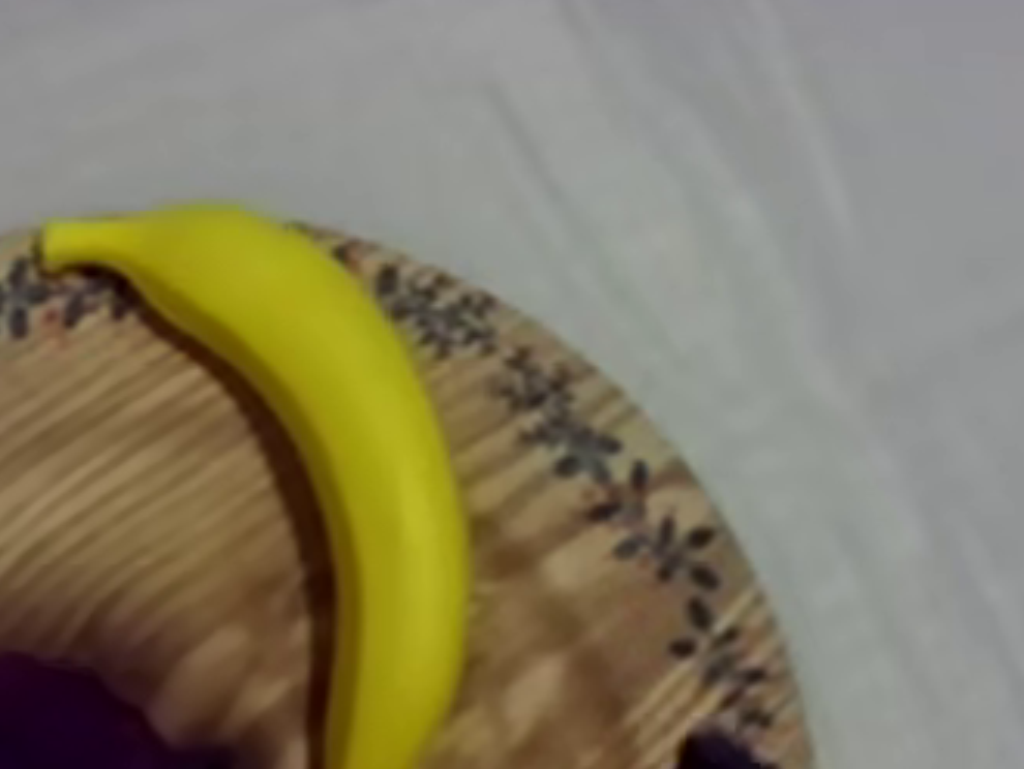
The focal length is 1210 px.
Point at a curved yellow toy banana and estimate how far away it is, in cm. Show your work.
Position in the image: (231, 274)
Opposite edges: (174, 209), (442, 720)
Size in the image = √((442 - 174)² + (720 - 209)²) = 577 px
True size ≈ 13.8 cm
Distance from the camera = focal length × true size / size in the image = 1210 × 13.8 / 577 = 28.9 cm
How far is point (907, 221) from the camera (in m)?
0.386
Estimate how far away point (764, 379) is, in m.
0.355
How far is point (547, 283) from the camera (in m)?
0.343
